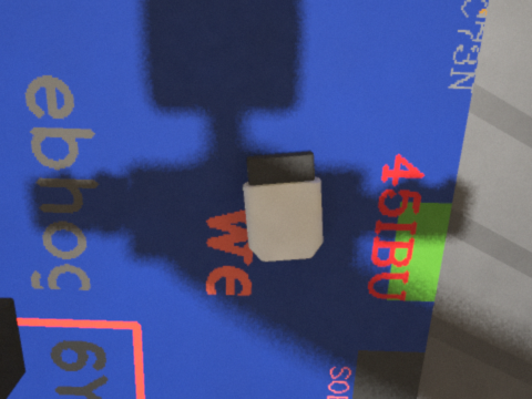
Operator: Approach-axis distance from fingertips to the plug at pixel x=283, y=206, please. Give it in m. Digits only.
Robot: 0.095
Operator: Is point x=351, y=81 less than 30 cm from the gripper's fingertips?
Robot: Yes.
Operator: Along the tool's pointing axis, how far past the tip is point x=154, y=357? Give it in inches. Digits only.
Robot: 4.1
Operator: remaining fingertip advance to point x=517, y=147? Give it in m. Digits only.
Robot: 0.107
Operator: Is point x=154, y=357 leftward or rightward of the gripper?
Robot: left
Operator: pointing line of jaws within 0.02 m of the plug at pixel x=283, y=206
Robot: Yes.
